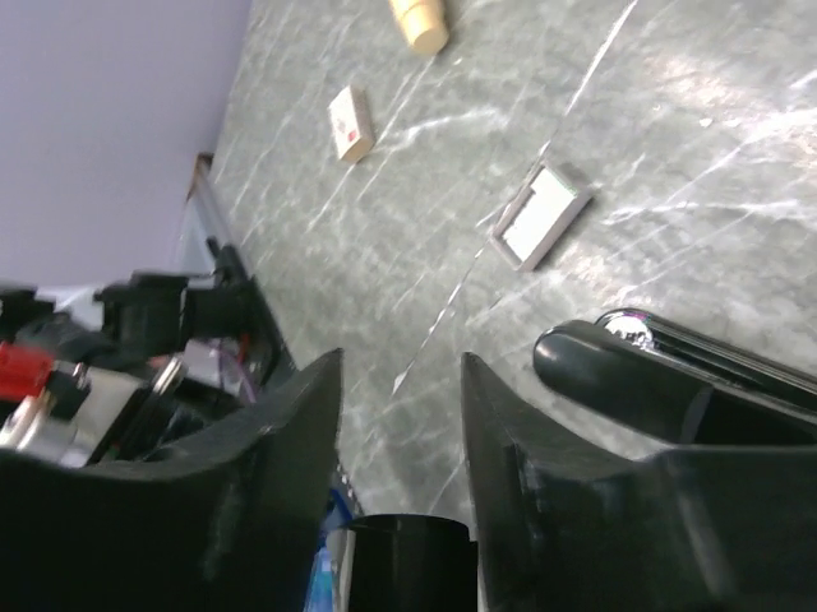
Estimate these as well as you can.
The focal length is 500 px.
Left or right of the gripper: the beige card? Answer in a sentence.
Pretty sure it's left.

Along the gripper's axis, how far is the beige card ahead of the jaws? I need it in centimeters. Tell me briefly.
28.9 centimetres or so.

